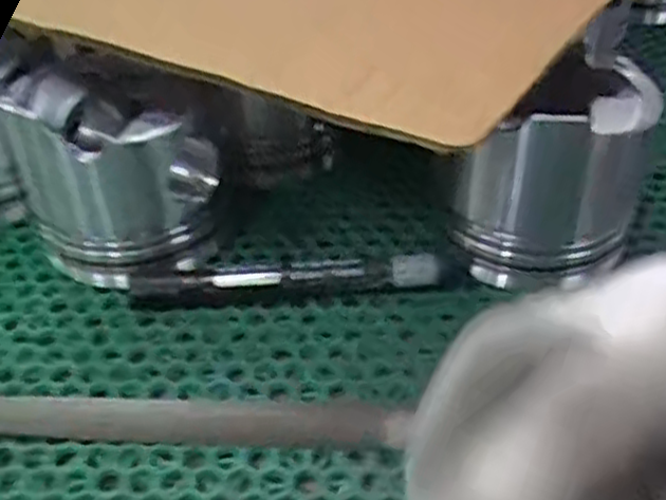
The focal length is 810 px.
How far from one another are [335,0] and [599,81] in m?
0.211

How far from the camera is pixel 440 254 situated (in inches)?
14.19

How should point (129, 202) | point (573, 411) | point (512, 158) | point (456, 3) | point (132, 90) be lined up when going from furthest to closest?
point (456, 3)
point (132, 90)
point (129, 202)
point (512, 158)
point (573, 411)

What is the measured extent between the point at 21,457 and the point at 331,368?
4.83 inches

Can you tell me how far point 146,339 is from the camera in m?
0.345

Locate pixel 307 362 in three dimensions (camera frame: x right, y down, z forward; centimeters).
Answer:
(-1.1, 4.6, 33.4)

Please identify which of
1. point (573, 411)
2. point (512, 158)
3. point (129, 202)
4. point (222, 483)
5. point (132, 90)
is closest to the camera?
point (573, 411)

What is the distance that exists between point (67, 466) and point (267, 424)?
0.075 m

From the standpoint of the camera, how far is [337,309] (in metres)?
0.356

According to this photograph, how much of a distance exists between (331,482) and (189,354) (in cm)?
8.5

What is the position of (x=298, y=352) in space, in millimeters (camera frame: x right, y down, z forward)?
(-14, 43, 338)

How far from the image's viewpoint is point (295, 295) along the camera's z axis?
0.358 meters

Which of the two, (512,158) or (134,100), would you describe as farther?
(134,100)

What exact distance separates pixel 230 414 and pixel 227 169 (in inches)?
5.55

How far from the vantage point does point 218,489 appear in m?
0.289

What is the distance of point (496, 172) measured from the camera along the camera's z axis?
1.084ft

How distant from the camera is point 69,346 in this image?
13.53 inches

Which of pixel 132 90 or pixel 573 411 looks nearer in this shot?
pixel 573 411

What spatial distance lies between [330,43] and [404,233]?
7.67 inches

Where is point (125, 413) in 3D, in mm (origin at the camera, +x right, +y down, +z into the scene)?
(-80, 63, 311)

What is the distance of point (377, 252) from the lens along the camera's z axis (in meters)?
0.384

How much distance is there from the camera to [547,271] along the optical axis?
353 mm

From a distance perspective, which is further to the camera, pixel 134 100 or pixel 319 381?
pixel 134 100
